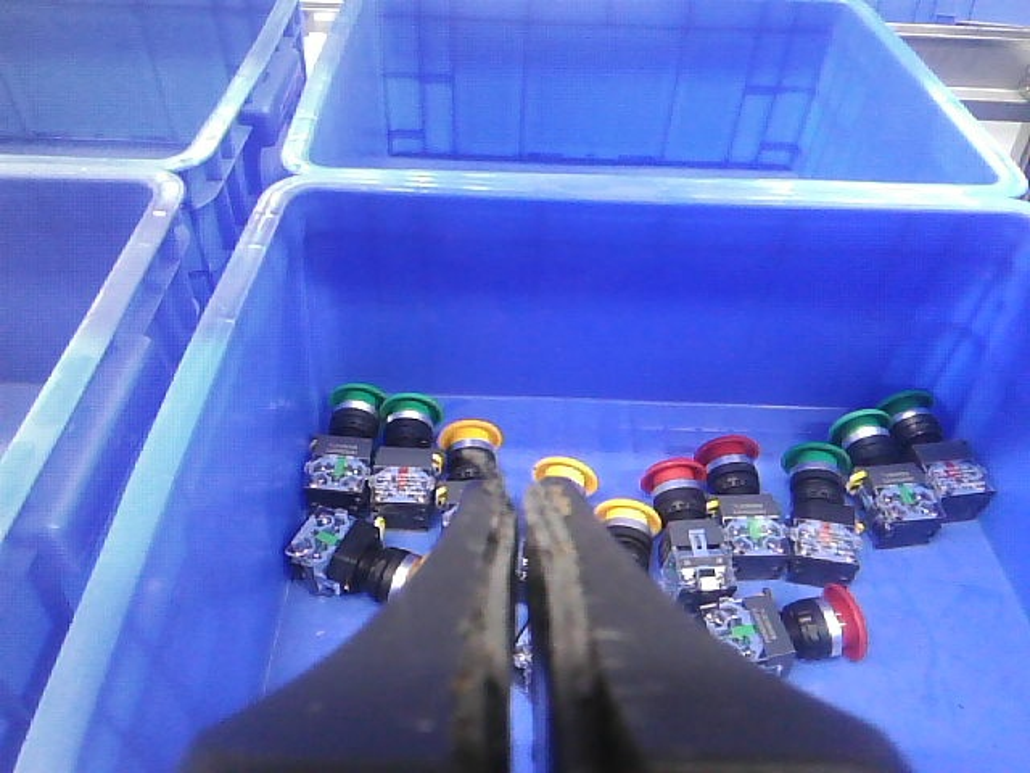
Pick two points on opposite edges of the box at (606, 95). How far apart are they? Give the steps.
Physical size ≈ 42.5 cm
Endpoints: (305, 94), (955, 98)
Size in the image = √((955 − 305)² + (98 − 94)²) = 650 px
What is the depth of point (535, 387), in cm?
51.5
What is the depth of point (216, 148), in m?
0.457
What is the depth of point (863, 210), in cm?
42.8
